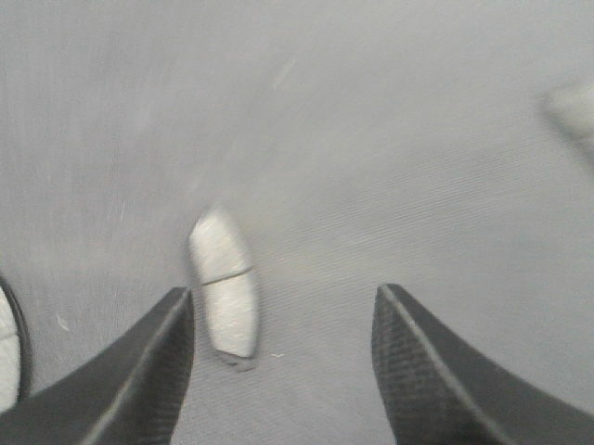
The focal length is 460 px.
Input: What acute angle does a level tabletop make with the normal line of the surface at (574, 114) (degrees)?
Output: 80
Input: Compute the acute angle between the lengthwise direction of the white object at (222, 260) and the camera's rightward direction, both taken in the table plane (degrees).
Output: 72
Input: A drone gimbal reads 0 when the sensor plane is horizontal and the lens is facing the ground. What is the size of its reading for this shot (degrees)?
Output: 21
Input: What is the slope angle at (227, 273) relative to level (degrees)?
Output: 1
